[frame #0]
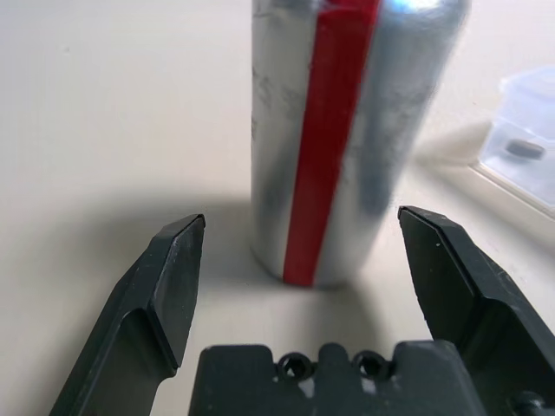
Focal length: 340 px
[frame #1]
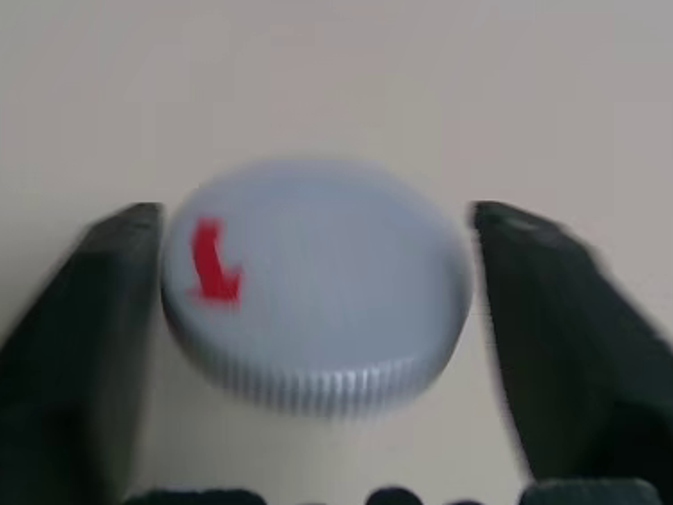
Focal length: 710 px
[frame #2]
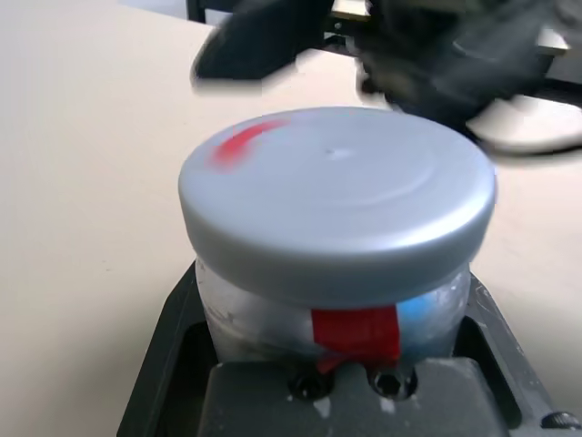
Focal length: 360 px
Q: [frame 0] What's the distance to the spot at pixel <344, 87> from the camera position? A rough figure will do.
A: It's about 83 mm away.
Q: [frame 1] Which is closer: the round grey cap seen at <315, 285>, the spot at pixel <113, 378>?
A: The spot at pixel <113, 378>, it seems.
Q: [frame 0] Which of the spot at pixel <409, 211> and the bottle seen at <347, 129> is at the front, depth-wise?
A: The bottle seen at <347, 129> is nearer.
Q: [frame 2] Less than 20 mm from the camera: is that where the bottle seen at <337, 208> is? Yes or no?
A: no
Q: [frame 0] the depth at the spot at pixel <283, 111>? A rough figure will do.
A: The depth is 93 mm.
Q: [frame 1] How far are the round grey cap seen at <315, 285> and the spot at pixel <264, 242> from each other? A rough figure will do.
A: Somewhere around 12 mm.
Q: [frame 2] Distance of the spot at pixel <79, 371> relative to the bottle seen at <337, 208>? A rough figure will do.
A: approx 188 mm
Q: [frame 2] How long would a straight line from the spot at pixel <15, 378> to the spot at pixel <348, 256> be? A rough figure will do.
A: Around 205 mm.
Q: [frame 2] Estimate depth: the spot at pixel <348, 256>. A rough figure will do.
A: That's 52 mm.
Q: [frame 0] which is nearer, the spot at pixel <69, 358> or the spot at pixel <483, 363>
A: That's the spot at pixel <483, 363>.
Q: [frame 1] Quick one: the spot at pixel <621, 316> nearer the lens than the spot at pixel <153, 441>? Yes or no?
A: yes
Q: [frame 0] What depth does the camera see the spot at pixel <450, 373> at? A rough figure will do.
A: The camera is 59 mm from the spot at pixel <450, 373>.
